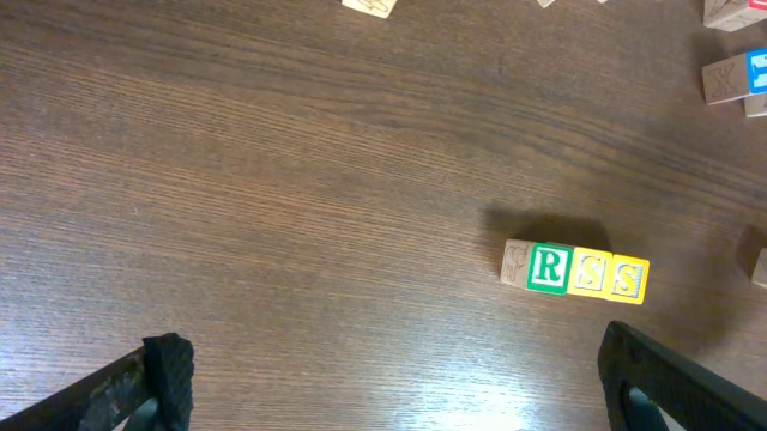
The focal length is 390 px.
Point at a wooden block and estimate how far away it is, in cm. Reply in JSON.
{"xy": [518, 252], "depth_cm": 25.1}
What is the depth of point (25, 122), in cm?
20.2
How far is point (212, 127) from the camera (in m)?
0.22
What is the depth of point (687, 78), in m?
0.30
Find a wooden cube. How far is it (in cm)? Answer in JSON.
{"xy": [736, 76], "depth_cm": 28.4}
